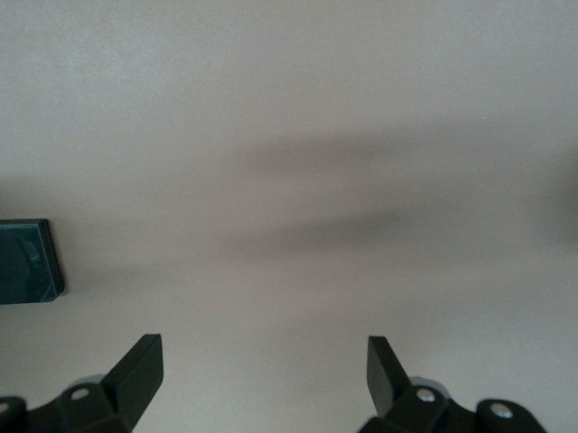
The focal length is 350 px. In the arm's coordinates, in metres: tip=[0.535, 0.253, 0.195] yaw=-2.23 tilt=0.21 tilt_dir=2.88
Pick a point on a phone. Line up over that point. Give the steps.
Phone: at (24, 263)
Where the gripper would land: (261, 216)
Error right in the picture: about -0.227 m
Error up in the picture: about -0.033 m
Picture right, in the arm's axes = (cos(yaw), sin(yaw)) = (cos(-2.23), sin(-2.23)) = (-0.612, -0.790)
Picture up, in the arm's axes = (-sin(yaw), cos(yaw)) = (0.790, -0.612)
Move = error right * picture right + error up * picture up = -0.227 * (-0.612, -0.790) + (-0.033) * (0.790, -0.612) = (0.113, 0.200) m
New position = tip + move = (0.535, 0.253) + (0.113, 0.200) = (0.648, 0.453) m
Distance to move = sqrt(0.113^2 + 0.200^2) = 0.230 m
Already lined up (within 0.02 m)? 0.230 >= 0.02, so no
